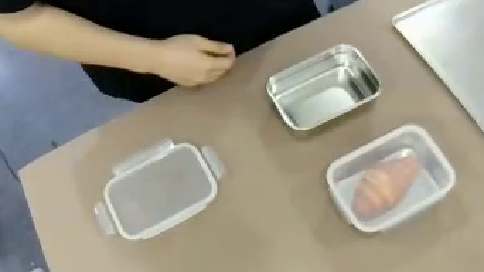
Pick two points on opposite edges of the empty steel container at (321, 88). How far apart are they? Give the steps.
True size ≈ 11.9 cm
Edge pixels: (308, 58), (337, 116)
Apparent size = √((337 - 308)² + (116 - 58)²) = 65 px
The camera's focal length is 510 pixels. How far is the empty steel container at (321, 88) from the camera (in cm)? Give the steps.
Distance from the camera = focal length × true size / apparent size = 510 × 11.9 / 65 = 93.4 cm
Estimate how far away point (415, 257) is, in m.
0.782
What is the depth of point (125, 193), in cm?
90.2
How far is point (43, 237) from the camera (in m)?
0.895
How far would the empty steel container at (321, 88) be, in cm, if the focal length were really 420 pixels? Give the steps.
Distance from the camera = focal length × true size / apparent size = 420 × 11.9 / 65 = 76.9 cm
